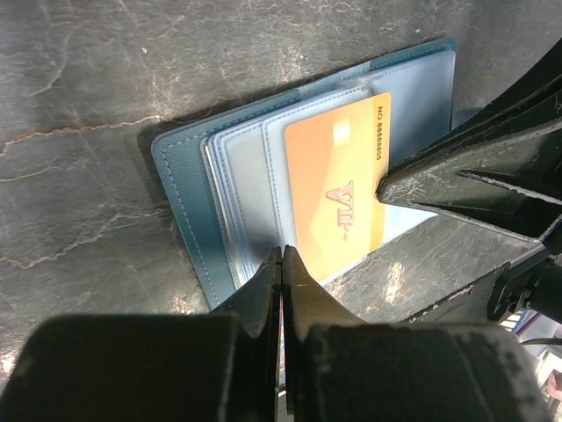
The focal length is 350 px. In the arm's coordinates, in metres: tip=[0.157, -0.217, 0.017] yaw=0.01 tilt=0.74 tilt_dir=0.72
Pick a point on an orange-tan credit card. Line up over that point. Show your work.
Orange-tan credit card: pixel (338, 147)
Going straight down, the gripper lands at: (267, 246)
Gap right in the picture ≈ 0.031 m
Gap up in the picture ≈ 0.044 m
Picture right, in the arm's axes = (cos(yaw), sin(yaw)) = (cos(0.01), sin(0.01)) = (1.000, 0.010)
Picture up, in the arm's axes = (-sin(yaw), cos(yaw)) = (-0.010, 1.000)
Move = gap right · picture right + gap up · picture up = 0.031 · (1.000, 0.010) + 0.044 · (-0.010, 1.000) = (0.031, 0.044) m
New position = tip + move = (0.157, -0.217) + (0.031, 0.044) = (0.188, -0.173) m
Distance to move = √(0.031² + 0.044²) = 0.054 m
Lined up already (within 0.02 m)? 0.054 ≥ 0.02, so no
